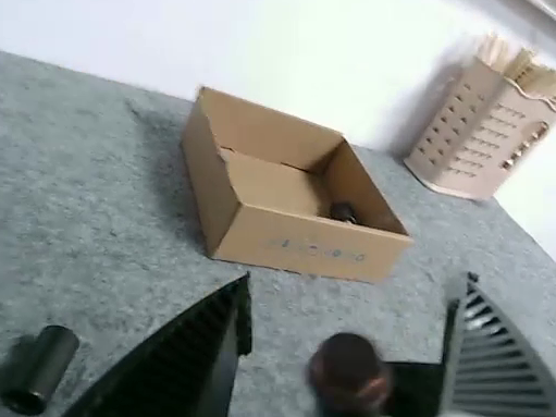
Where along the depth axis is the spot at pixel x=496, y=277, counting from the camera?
0.515 m
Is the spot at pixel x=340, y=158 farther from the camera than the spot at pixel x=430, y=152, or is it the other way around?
the spot at pixel x=430, y=152
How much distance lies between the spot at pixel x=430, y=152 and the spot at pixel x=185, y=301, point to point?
0.453 m
